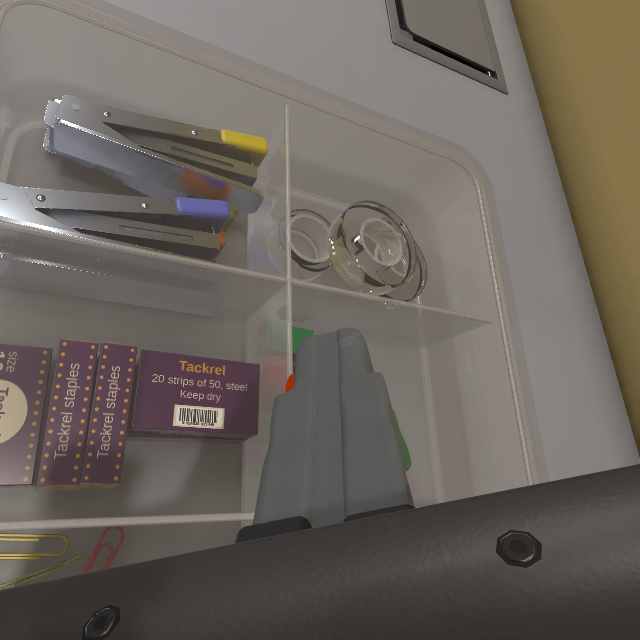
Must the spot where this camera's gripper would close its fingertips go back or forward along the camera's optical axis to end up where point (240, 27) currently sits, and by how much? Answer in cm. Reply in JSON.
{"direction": "forward", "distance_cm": 17.3}

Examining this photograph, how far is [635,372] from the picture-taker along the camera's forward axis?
390mm

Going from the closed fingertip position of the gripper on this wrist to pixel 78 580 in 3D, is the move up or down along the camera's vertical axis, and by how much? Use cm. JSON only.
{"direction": "down", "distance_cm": 2.4}

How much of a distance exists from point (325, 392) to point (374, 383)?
1.2cm

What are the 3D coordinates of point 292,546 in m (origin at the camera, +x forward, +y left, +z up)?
(0.063, 0.004, -0.029)

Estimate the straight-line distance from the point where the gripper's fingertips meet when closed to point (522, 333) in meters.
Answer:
0.252

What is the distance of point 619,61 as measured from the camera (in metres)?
0.427

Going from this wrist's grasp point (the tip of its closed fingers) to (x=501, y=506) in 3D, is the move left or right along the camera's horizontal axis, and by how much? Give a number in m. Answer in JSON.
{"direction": "right", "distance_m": 0.017}

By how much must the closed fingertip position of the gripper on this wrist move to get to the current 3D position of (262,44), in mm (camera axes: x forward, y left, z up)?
(178, 44, 197)

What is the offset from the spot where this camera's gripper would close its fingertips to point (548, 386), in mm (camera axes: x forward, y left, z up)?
(202, -160, -36)

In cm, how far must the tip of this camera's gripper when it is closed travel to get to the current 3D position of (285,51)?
27.3

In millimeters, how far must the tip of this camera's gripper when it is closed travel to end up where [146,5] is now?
268

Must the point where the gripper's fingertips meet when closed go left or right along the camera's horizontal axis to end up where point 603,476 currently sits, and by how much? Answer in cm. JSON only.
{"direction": "right", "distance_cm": 2.9}

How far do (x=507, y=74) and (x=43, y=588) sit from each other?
0.546m

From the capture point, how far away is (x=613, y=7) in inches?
17.21

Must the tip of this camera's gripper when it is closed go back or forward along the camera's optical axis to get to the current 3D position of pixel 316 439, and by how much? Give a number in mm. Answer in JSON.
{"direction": "back", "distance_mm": 49}

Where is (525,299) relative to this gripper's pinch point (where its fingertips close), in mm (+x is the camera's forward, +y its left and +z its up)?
(223, -152, 28)

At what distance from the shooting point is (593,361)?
1.281 ft

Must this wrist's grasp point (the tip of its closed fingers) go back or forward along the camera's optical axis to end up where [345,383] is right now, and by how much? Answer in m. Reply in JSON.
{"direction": "back", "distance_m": 0.035}

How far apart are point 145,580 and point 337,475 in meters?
0.038
